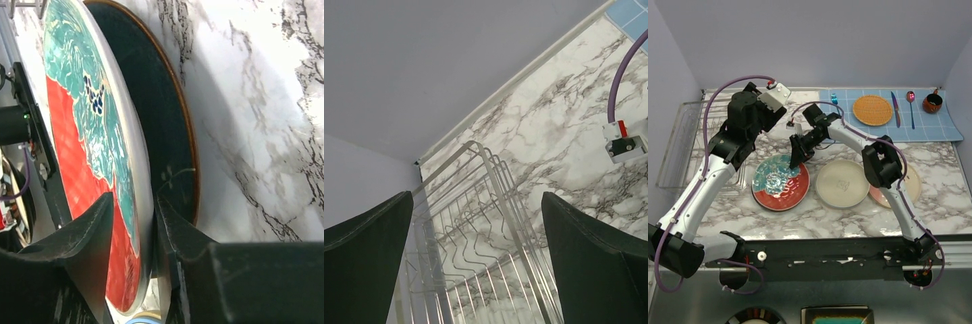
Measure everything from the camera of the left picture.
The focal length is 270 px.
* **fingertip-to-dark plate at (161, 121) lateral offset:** right 0.018 metres
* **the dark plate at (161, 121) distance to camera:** 0.160 metres
